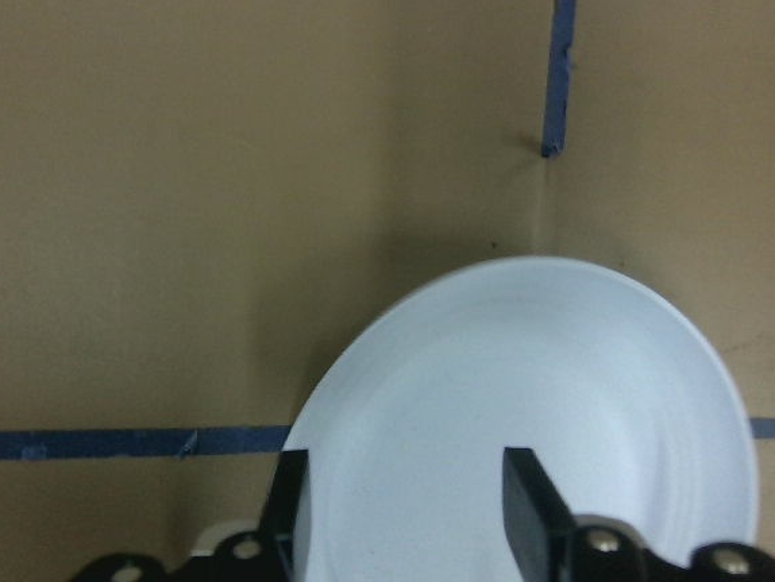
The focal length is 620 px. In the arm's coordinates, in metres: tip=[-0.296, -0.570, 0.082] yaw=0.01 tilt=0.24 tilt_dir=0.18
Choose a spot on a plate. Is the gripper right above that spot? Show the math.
Plate: pixel (551, 355)
Going straight down, the gripper lands at: (344, 405)
Gap right in the image ≈ 0.089 m
Gap up in the image ≈ 0.011 m
Image right, in the arm's axes = (cos(yaw), sin(yaw)) = (cos(0.01), sin(0.01)) = (1.000, 0.010)
Image up, in the arm's axes = (-sin(yaw), cos(yaw)) = (-0.010, 1.000)
Move = gap right · image right + gap up · image up = 0.089 · (1.000, 0.010) + 0.011 · (-0.010, 1.000) = (0.089, 0.012) m
Goal = tip + move = (-0.296, -0.570) + (0.089, 0.012) = (-0.207, -0.558) m
Length of the move = √(0.089² + 0.012²) = 0.090 m
Lined up (within 0.02 m)? 0.090 ≥ 0.02, so no
